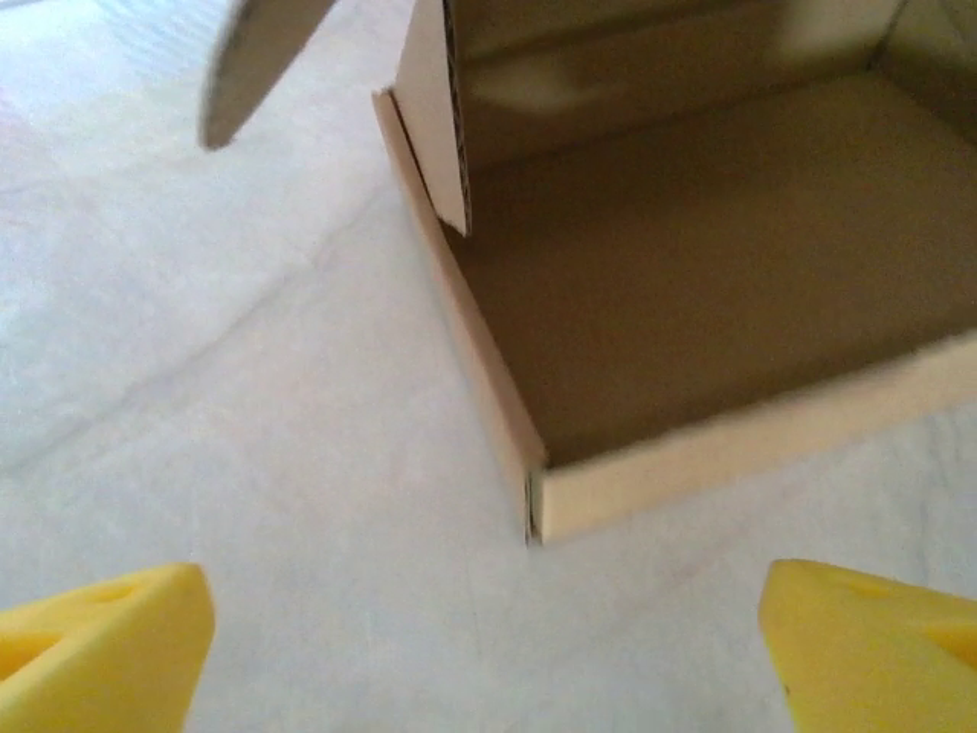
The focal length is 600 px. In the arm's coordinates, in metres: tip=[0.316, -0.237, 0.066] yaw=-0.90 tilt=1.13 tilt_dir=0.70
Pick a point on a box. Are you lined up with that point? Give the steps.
Box: pixel (693, 209)
Going straight down, the gripper lands at: (498, 667)
Error right in the image ≈ 0.070 m
Error up in the image ≈ 0.136 m
Image right, in the arm's axes = (cos(yaw), sin(yaw)) = (cos(-0.90), sin(-0.90)) = (0.622, -0.783)
Image up, in the arm's axes = (-sin(yaw), cos(yaw)) = (0.783, 0.622)
Move = error right × image right + error up × image up = 0.070 × (0.622, -0.783) + 0.136 × (0.783, 0.622) = (0.150, 0.030) m
Target = tip + move = (0.316, -0.237) + (0.150, 0.030) = (0.466, -0.207) m
Distance to move = √(0.150² + 0.030²) = 0.153 m
Lined up (within 0.02 m)? 0.153 ≥ 0.02, so no
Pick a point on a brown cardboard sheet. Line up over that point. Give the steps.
Brown cardboard sheet: pixel (677, 274)
Going straight down, the gripper lands at: (498, 667)
Error right in the image ≈ 0.059 m
Error up in the image ≈ 0.109 m
Image right, in the arm's axes = (cos(yaw), sin(yaw)) = (cos(-0.90), sin(-0.90)) = (0.622, -0.783)
Image up, in the arm's axes = (-sin(yaw), cos(yaw)) = (0.783, 0.622)
Move = error right × image right + error up × image up = 0.059 × (0.622, -0.783) + 0.109 × (0.783, 0.622) = (0.122, 0.022) m
Target = tip + move = (0.316, -0.237) + (0.122, 0.022) = (0.438, -0.215) m
Distance to move = √(0.122² + 0.022²) = 0.124 m
Lined up to begin with (within 0.02 m)? 0.124 ≥ 0.02, so no
